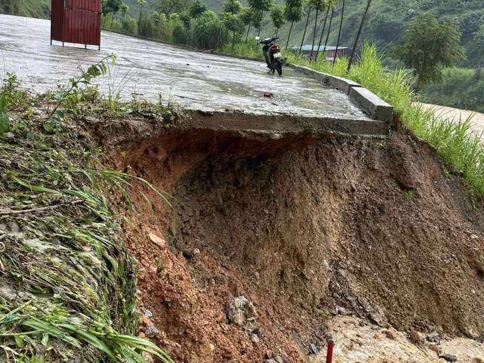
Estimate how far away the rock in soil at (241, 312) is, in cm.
361.9
